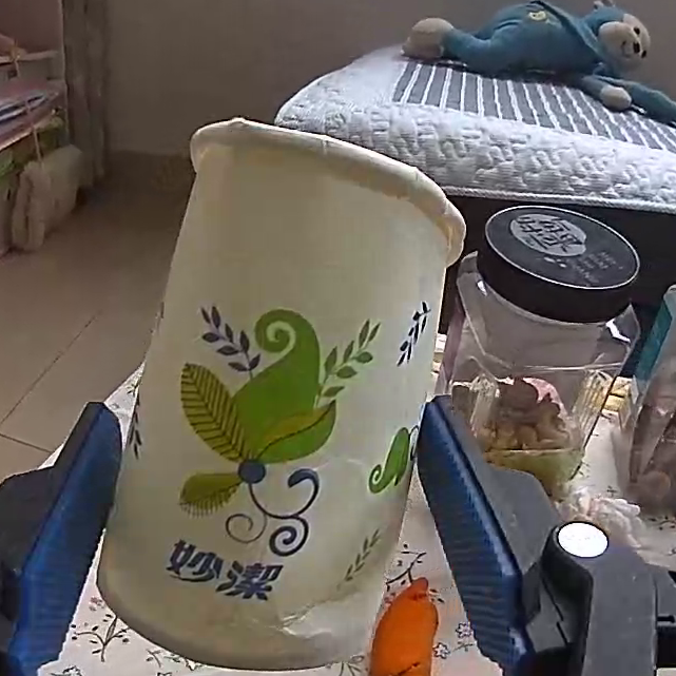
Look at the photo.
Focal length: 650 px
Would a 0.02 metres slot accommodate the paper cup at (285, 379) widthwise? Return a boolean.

False

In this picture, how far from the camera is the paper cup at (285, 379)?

It's 0.084 metres away.

